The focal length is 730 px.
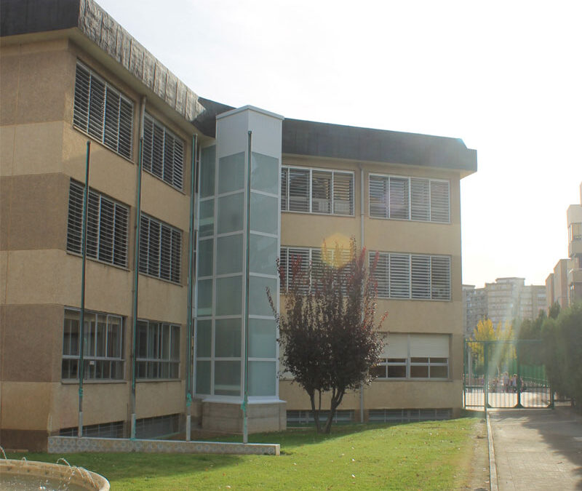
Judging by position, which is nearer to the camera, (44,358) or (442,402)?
(44,358)

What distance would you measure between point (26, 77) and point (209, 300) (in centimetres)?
843

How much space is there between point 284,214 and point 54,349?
1117cm

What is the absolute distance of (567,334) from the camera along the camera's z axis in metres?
22.3

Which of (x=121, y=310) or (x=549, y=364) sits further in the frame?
(x=549, y=364)

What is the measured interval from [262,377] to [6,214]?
8.48 m

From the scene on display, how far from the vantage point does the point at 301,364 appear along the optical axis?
18.3 m

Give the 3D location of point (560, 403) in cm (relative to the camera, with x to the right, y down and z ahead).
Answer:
(1037, 607, 2800)

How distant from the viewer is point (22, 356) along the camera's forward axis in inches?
583

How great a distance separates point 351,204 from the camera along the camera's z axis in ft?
83.3

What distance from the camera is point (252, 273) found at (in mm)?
20641

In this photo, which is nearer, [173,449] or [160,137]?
[173,449]

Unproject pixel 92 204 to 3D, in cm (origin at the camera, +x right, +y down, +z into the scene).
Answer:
(-453, -93, 1662)

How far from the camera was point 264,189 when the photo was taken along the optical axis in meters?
21.2

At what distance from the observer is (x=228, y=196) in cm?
2123

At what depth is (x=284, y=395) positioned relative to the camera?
23641mm

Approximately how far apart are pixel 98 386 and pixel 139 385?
2.12 metres

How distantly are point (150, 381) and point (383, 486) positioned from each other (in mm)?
9879

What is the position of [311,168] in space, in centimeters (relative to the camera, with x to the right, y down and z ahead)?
(71, -264, 2495)

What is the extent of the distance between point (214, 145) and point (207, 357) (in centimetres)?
634

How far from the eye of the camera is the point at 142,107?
18719mm

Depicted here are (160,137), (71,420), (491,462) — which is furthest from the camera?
(160,137)

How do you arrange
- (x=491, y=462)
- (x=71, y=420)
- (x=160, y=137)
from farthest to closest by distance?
(x=160, y=137) → (x=71, y=420) → (x=491, y=462)
